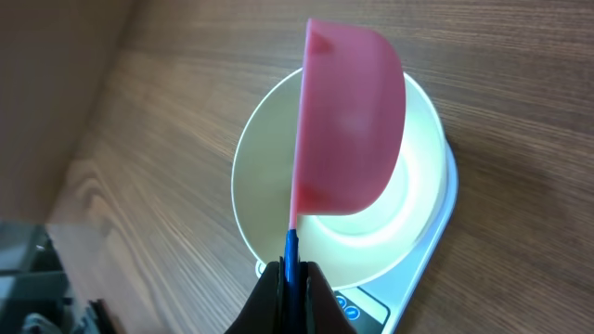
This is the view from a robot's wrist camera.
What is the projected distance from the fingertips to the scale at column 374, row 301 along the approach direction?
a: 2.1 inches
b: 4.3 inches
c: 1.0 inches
b
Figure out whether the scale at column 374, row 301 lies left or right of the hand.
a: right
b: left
a
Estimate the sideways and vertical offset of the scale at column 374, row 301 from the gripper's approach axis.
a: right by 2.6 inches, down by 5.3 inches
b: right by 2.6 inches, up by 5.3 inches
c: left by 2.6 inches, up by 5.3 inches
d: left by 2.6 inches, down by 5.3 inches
a
